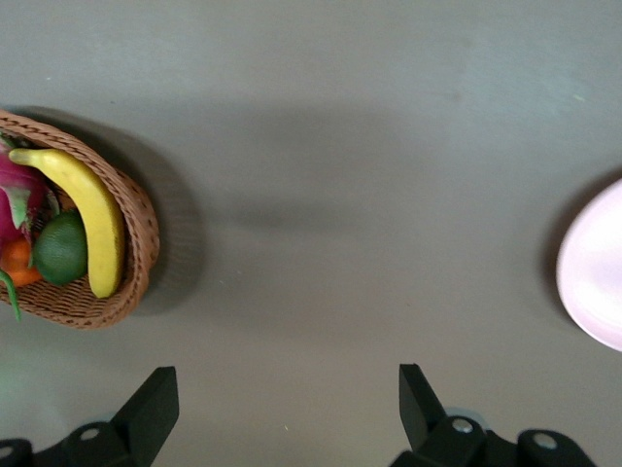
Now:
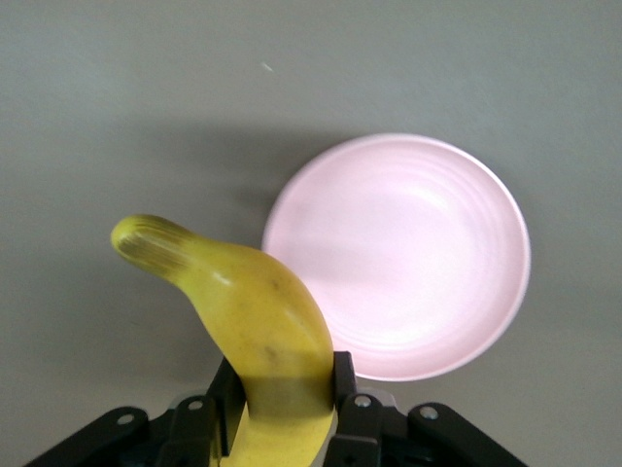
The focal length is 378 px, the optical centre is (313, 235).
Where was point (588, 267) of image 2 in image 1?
out of view
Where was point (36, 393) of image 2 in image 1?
[310, 358]
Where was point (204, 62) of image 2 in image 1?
[524, 95]
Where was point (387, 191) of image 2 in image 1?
out of view
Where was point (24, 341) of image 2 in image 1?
[309, 317]
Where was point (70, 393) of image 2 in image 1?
[340, 359]
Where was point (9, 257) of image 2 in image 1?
[310, 249]
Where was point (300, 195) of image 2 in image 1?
[602, 204]
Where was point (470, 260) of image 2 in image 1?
out of view
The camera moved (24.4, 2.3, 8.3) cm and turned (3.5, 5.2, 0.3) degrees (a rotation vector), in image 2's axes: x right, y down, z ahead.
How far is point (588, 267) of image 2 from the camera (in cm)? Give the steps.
Same point in image 1: out of view, so can't triangulate
Estimated depth ≈ 28.8 cm
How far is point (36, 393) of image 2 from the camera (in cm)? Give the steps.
Same point in image 1: (310, 358)
Lens distortion: small
Without the rotation = (310, 358) rotated by (-3.5, -5.2, -0.3) degrees = (276, 385)
Parallax in x = 276 − 36 = 240 px
Pixels from centre = 276 − 313 = -37 px
Depth = (focal length × move right − pixels from centre × move ahead) ÷ parallax = (378 × 24.4 − (-37) × 8.3) ÷ 240 = (9223.2 − (-307.1)) ÷ 240 = 9530.3 ÷ 240 = 39.7 cm
